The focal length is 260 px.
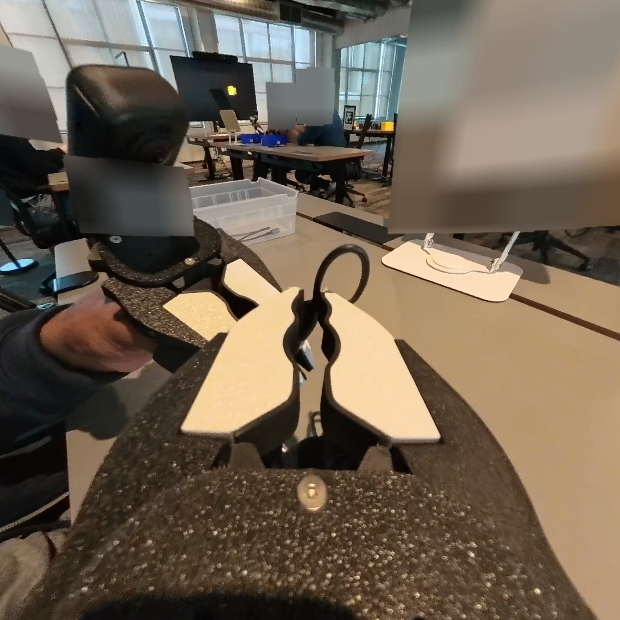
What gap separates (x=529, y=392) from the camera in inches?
11.19

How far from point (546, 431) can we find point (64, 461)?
1.775 feet

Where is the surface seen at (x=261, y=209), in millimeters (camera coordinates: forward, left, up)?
(576, 108, 223)

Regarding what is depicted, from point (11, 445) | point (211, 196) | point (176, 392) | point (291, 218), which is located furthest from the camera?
point (211, 196)

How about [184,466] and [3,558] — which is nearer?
[184,466]

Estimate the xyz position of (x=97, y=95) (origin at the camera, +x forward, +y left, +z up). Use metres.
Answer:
(0.099, 0.081, 0.081)

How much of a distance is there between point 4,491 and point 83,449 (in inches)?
3.84

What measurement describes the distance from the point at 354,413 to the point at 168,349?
0.125 m

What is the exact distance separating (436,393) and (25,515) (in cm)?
37.3

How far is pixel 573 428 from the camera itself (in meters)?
0.251

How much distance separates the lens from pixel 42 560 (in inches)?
8.20

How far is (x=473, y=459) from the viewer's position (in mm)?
60

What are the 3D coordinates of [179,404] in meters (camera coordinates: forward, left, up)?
(0.070, 0.035, -0.025)

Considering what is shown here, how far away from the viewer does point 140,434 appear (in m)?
0.062

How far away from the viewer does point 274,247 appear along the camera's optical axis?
602 mm

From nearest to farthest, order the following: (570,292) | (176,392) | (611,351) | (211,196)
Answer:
(176,392) → (611,351) → (570,292) → (211,196)

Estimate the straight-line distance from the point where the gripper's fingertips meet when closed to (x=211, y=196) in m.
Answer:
0.671

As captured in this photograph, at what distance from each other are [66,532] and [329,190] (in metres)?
3.865

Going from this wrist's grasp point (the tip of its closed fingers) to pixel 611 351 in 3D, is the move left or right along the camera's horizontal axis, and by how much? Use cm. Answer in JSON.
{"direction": "right", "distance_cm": 38.1}

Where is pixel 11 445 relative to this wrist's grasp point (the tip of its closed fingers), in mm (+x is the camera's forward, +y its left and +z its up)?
(110, 293, -140)

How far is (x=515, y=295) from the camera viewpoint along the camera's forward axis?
43.5 centimetres

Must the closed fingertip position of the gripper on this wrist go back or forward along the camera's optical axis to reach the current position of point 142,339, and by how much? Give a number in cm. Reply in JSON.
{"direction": "forward", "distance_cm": 2.1}

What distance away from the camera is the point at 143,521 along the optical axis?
1.78 inches

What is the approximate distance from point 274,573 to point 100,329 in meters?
0.188

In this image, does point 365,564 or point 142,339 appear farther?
point 142,339

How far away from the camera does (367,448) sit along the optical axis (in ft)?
0.220

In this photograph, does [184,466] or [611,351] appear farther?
[611,351]
